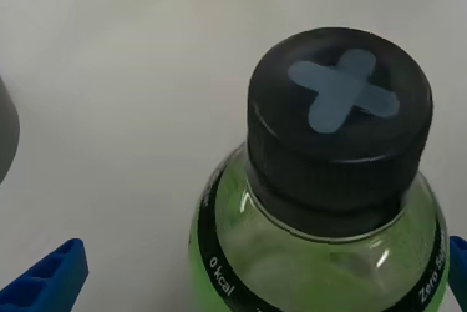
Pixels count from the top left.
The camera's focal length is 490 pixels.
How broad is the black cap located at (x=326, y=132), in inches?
Probably around 1.1 in.
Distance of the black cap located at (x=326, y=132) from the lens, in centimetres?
About 7.2 cm.
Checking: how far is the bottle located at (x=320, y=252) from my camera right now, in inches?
Maybe 3.6 in.
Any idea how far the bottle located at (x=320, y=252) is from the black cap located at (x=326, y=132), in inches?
Around 1.1 in.
